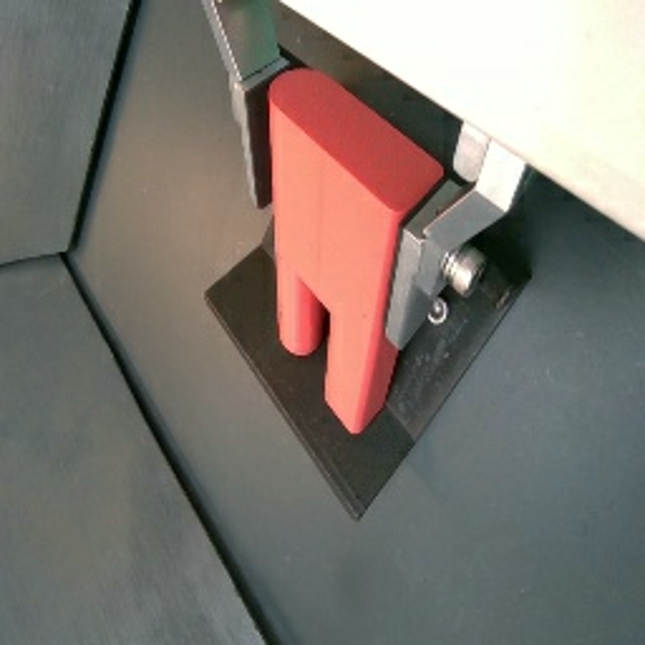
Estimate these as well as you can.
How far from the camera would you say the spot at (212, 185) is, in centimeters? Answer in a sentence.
The distance between the lens and the spot at (212, 185) is 25.6 centimeters.
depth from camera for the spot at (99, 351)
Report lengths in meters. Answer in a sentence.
The depth of the spot at (99, 351) is 0.322 meters.
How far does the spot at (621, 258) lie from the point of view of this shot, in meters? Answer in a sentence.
The spot at (621, 258) appears at a camera distance of 0.148 meters.
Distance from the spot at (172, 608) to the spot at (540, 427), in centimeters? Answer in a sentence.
The spot at (540, 427) and the spot at (172, 608) are 23.6 centimeters apart.
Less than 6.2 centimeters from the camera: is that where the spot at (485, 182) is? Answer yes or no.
No.
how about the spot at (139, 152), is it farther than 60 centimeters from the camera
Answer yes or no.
No.
